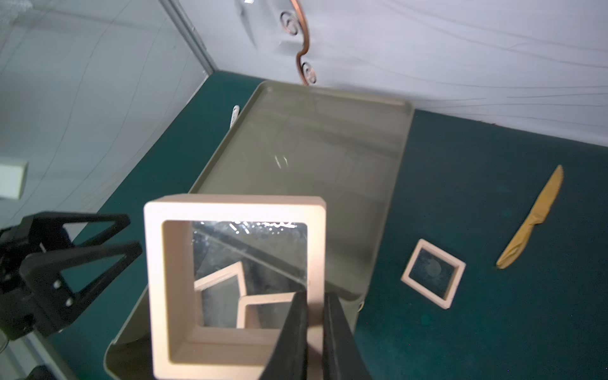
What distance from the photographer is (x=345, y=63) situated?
0.507 meters

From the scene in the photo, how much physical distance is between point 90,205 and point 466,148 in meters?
0.912

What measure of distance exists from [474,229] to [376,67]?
0.361 m

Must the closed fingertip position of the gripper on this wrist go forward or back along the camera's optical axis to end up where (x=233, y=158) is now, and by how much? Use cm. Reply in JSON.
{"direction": "forward", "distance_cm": 16.0}

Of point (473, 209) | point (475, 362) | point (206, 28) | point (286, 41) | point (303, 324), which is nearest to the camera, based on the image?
point (303, 324)

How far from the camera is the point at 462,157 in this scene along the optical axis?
1.406 feet

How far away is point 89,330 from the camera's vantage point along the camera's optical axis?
407 mm

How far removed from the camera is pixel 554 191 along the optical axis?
0.366 meters

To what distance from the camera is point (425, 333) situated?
31.3 centimetres

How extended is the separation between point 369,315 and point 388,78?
1.486 ft

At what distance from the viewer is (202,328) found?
0.096 m

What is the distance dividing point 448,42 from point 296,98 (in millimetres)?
318

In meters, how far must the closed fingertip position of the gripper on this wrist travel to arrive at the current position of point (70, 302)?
0.253

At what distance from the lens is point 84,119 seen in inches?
19.61

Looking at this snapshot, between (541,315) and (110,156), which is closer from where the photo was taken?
(541,315)

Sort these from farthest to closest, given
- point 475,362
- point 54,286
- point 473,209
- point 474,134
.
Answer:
point 474,134
point 473,209
point 475,362
point 54,286

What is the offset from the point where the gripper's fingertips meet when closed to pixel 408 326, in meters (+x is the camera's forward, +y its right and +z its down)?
(0.226, 0.149, 0.144)

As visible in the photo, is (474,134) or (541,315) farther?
(474,134)

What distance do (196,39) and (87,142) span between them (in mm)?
394

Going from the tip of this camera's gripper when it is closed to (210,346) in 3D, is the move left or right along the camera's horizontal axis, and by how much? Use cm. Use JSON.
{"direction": "left", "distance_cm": 4.5}

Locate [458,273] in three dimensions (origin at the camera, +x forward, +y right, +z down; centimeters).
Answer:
(33.9, 24.4, 12.7)

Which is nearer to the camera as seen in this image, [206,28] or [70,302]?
[70,302]

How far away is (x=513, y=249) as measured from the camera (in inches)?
13.36

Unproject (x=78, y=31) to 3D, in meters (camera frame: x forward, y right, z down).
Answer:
(0.448, -0.480, -0.308)

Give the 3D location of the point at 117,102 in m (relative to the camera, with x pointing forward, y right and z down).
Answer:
(0.539, -0.478, -0.202)

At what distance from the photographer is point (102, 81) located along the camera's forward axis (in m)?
0.505

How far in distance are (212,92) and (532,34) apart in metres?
0.747
